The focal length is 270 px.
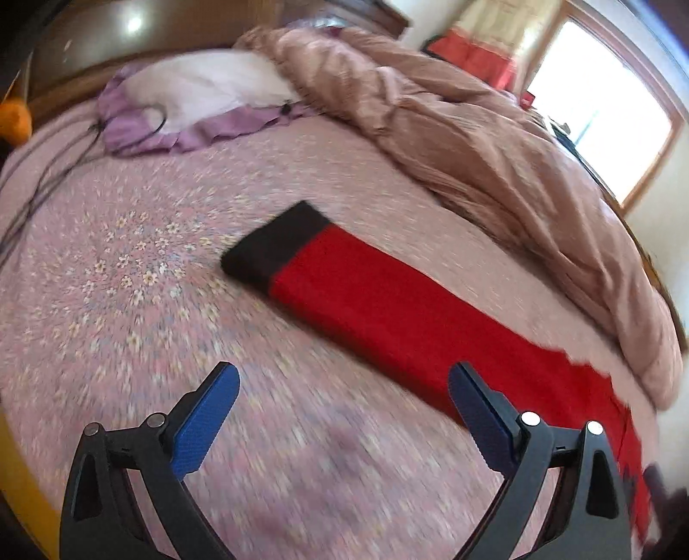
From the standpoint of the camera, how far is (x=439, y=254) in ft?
0.88

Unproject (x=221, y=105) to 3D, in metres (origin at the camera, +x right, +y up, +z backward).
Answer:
(-0.185, 0.276, -0.293)

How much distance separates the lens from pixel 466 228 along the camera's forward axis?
0.33 metres

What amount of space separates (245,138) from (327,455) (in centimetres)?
35.1

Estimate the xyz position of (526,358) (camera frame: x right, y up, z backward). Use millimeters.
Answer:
(177, -68, -209)

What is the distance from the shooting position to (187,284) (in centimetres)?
14.6

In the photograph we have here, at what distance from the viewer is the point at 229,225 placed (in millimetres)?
190

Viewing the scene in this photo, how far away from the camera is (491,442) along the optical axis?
65 millimetres

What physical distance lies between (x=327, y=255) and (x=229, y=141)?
22.0cm

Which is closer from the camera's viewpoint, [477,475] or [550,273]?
[477,475]

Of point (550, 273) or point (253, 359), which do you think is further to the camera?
point (550, 273)

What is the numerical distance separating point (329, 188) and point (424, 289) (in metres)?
0.15

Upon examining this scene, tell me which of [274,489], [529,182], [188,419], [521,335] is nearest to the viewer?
[188,419]

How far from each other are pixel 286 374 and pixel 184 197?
0.17m

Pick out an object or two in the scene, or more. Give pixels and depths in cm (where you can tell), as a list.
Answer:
- red garment (401, 310): 18.9 cm
- window (603, 108)
- bunched pink duvet (495, 142): 30.2 cm
- pink floral bedsheet (142, 267): 13.9 cm
- black cuff (276, 246): 18.0 cm

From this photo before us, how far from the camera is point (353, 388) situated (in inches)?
5.82

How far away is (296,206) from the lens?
0.710ft

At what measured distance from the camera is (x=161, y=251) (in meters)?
0.15
